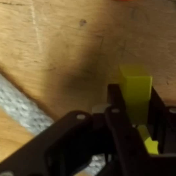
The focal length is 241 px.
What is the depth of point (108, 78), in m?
0.182
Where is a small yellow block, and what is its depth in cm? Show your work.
Pixel: (137, 93)
Endpoints: (122, 94), (150, 96)
Size in pixels = √((150 − 122)² + (96 − 94)²) = 28 px
Real size ≈ 1.7 cm
Depth = focal length × real size ÷ size in pixels = 241 × 1.7 ÷ 28 = 14.6 cm
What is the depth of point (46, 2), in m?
0.162
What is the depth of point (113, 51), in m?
0.176
